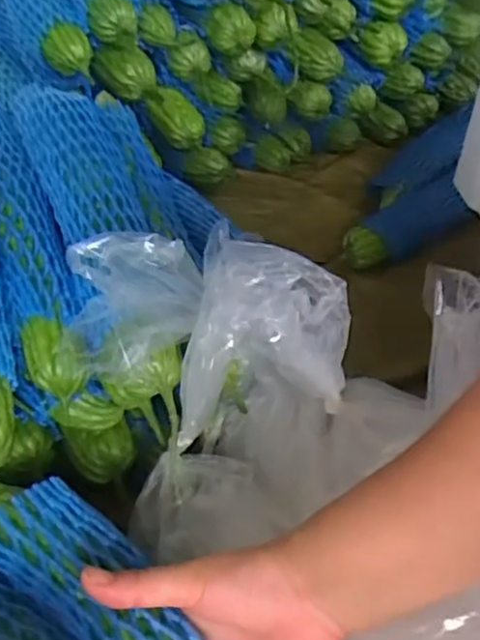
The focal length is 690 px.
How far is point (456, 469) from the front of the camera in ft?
0.944

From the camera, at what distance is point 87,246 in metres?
0.388

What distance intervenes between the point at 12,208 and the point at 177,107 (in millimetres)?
286

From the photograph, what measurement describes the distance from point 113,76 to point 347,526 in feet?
1.660

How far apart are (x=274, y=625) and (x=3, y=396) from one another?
0.673 ft

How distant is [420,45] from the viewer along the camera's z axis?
2.581 ft

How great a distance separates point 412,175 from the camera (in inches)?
29.12

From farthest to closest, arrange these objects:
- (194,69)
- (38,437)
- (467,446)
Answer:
(194,69) → (38,437) → (467,446)

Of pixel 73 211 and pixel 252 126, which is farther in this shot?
pixel 252 126

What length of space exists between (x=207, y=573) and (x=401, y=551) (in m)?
0.099

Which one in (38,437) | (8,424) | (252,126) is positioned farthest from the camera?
(252,126)

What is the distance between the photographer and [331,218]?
0.744 m

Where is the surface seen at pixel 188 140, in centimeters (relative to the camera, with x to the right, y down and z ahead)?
(-5.2, -18.2, 72.6)

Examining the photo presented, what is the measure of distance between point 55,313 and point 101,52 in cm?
32.0

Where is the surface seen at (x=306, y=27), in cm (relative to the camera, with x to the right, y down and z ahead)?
(7.0, -30.0, 74.3)

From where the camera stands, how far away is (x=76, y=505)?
1.231ft

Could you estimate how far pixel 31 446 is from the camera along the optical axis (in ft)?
1.491

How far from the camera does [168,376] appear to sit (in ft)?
1.376

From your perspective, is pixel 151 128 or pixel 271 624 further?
pixel 151 128

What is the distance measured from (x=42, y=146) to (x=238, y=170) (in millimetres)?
309

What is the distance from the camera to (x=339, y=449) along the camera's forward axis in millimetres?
432

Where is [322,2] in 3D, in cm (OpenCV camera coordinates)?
(8.0, -30.6, 69.9)
